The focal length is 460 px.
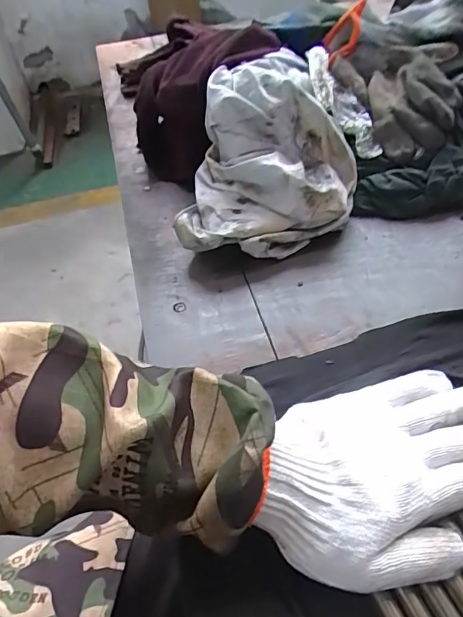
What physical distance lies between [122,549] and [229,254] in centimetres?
28.4

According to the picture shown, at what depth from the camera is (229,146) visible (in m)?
0.477

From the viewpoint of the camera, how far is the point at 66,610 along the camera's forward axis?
1.125 feet

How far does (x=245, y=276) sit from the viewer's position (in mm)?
451

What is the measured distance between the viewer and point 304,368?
37.9 cm

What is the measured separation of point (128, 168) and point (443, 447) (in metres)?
0.478

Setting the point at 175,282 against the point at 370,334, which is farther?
the point at 175,282

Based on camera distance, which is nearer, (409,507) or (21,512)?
(21,512)

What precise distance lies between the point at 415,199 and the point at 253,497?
1.236 feet

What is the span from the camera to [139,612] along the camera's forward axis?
347 millimetres

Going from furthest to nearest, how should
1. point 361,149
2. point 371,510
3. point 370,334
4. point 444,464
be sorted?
point 361,149, point 370,334, point 444,464, point 371,510

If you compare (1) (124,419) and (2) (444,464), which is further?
(2) (444,464)

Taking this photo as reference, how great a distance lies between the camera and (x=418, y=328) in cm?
39.7

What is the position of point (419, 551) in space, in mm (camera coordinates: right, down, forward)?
(103, 134, 253)

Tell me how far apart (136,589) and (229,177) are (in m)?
0.381

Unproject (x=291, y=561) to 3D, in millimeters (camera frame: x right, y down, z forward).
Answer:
(33, 141, 257)

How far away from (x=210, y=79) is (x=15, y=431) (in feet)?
1.309

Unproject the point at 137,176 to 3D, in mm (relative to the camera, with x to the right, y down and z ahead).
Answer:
(-116, -163, 575)

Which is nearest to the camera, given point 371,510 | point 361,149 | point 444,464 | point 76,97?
point 371,510

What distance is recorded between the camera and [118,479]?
0.775ft

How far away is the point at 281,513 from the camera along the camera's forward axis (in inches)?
9.92

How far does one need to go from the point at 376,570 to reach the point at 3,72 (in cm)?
182.0

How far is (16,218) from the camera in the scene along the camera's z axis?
1642 millimetres
